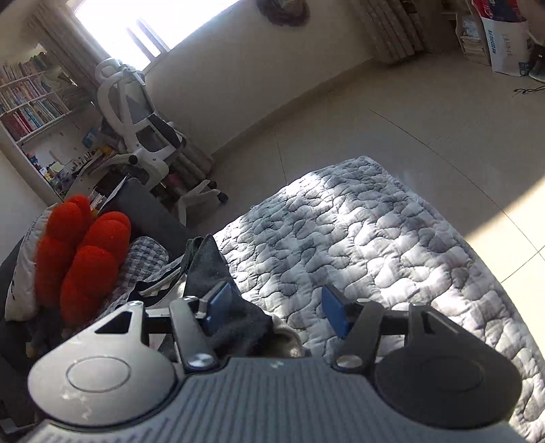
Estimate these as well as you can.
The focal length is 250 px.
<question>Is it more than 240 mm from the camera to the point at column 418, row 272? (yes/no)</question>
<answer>no</answer>
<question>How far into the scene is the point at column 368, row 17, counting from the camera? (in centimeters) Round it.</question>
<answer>It's about 136 cm away.</answer>
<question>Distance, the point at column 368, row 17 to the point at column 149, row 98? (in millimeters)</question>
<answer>Close to 1691 mm.</answer>
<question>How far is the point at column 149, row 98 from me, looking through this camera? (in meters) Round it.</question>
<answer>About 1.10 m from the camera.</answer>
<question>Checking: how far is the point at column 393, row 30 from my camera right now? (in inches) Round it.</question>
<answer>About 50 in.</answer>
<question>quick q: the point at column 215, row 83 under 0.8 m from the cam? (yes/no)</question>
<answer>no</answer>
